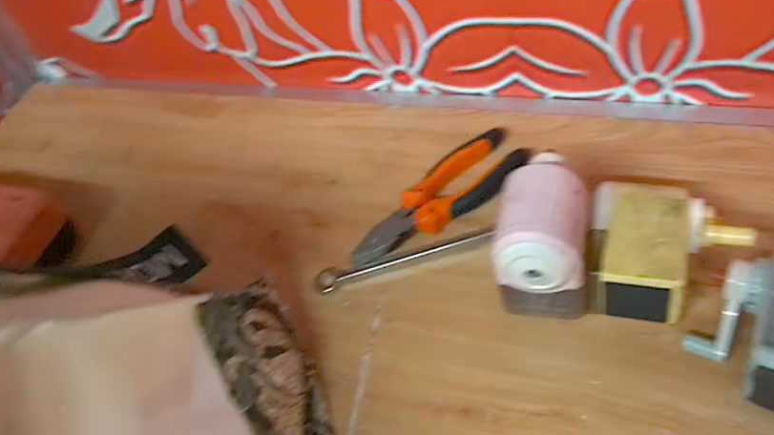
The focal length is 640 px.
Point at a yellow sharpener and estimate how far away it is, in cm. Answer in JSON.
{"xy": [652, 223], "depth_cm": 41.8}
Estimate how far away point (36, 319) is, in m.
0.267
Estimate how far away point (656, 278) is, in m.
0.395
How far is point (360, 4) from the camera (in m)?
0.610
